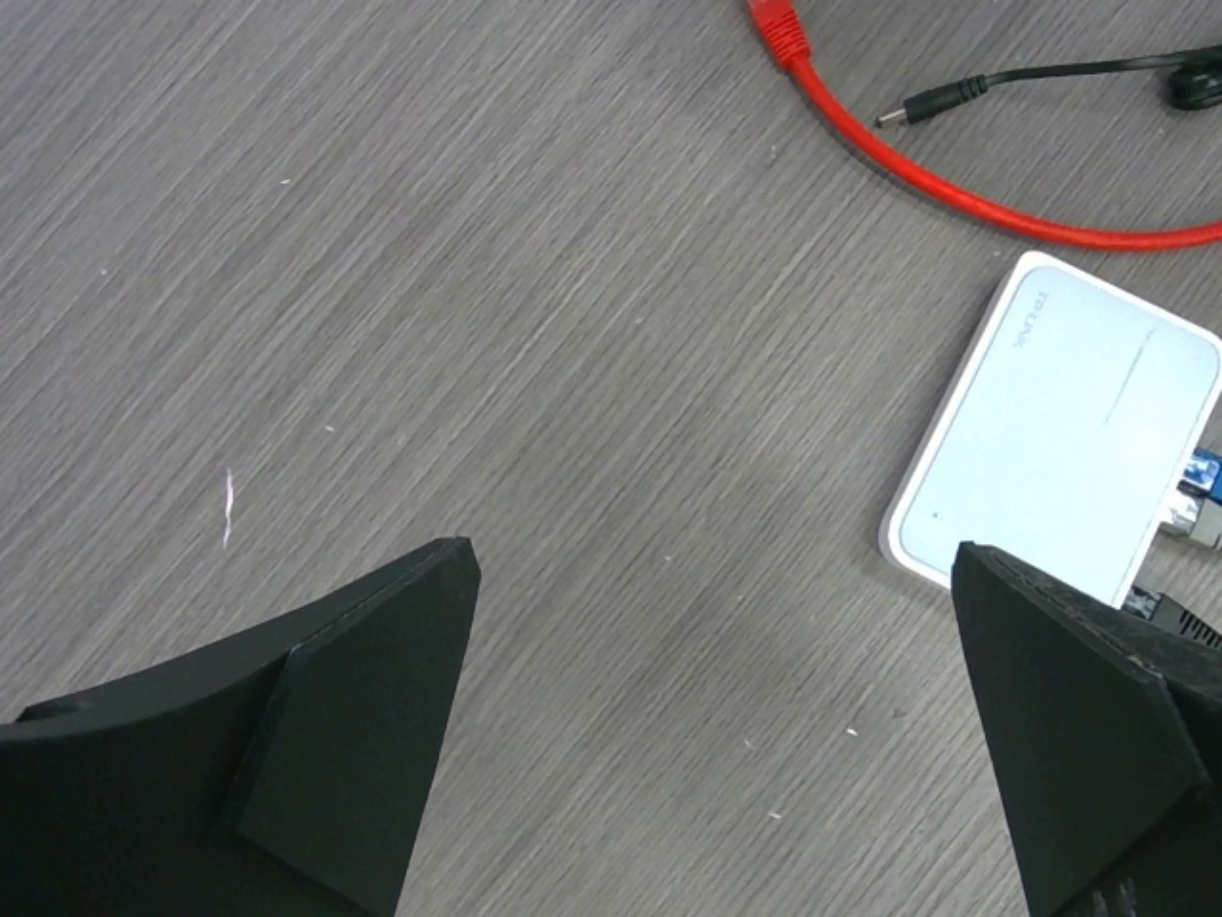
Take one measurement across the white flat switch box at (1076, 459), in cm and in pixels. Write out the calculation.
Real size: about 7.1 cm
Opposite edges: (944, 395), (1169, 505)
Size in the image = sqrt((1169 - 944)^2 + (505 - 395)^2) = 250 px
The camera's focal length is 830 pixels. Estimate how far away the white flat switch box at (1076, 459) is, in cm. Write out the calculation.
Depth = focal length * real size / size in the image = 830 * 7.1 / 250 = 23.6 cm
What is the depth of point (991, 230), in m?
0.270
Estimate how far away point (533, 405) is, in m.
0.269
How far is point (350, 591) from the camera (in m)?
0.117
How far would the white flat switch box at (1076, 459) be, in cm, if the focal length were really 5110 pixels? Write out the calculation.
Depth = focal length * real size / size in the image = 5110 * 7.1 / 250 = 145.1 cm
